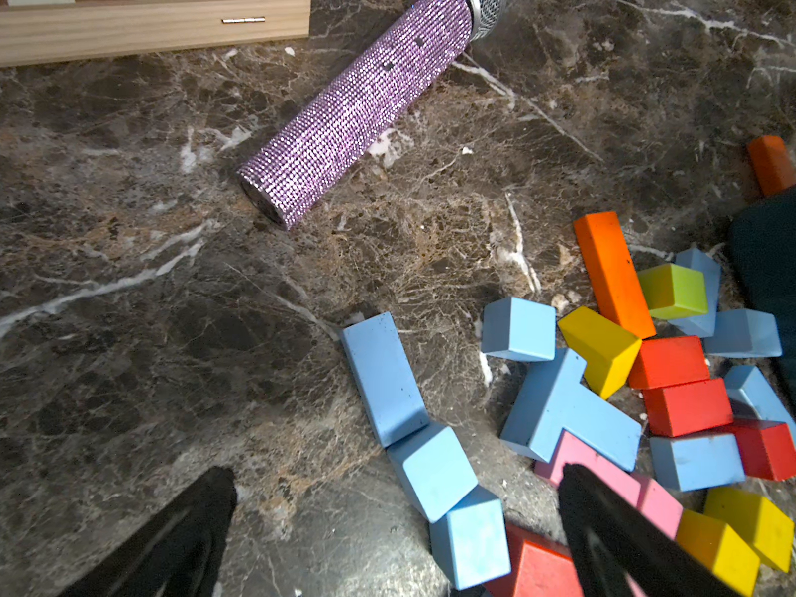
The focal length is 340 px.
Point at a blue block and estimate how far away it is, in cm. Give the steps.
Pixel: (384, 378)
Opposite edges: (359, 389), (411, 370)
Apparent span = sqrt((411 - 359)^2 + (389 - 370)^2) = 55 px
True span: about 2.9 cm
Distance from the camera = focal length * true span / apparent span = 340 * 2.9 / 55 = 17.9 cm
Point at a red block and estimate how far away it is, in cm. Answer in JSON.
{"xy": [686, 409], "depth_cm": 22.4}
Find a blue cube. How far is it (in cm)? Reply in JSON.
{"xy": [517, 322], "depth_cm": 18.8}
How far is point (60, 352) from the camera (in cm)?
15.3
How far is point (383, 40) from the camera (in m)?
0.20
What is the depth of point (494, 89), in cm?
26.4
